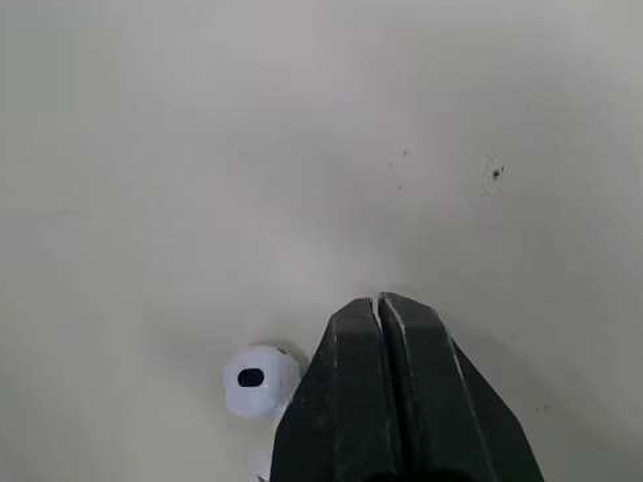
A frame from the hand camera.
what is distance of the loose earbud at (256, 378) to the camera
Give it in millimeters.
108 millimeters
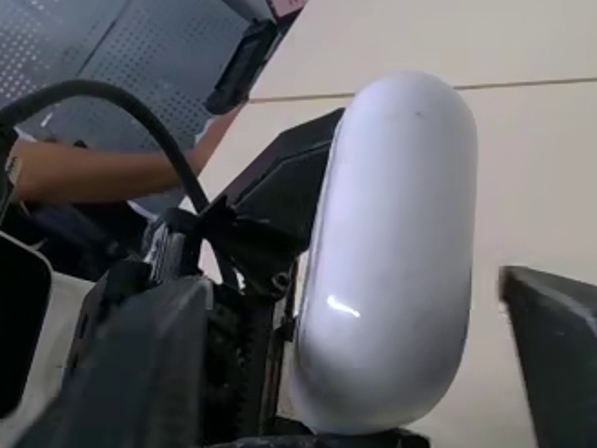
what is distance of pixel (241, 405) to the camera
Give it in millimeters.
167 millimeters
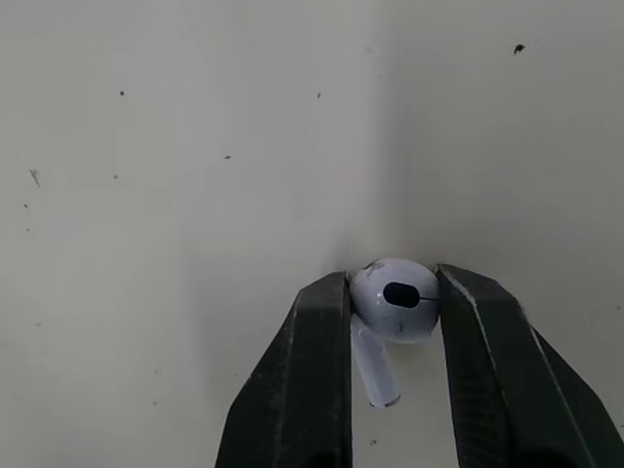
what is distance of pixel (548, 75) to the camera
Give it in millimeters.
88 millimeters
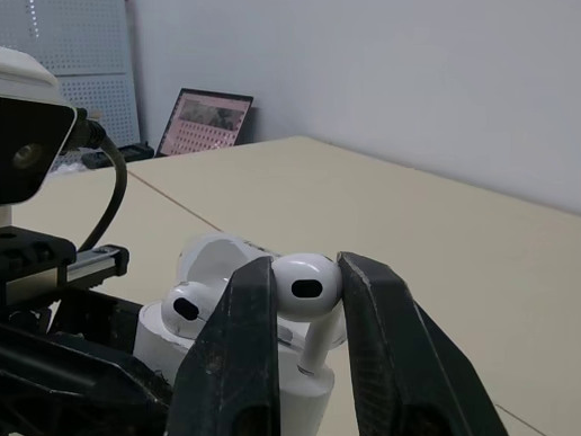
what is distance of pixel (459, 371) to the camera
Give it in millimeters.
64 millimeters
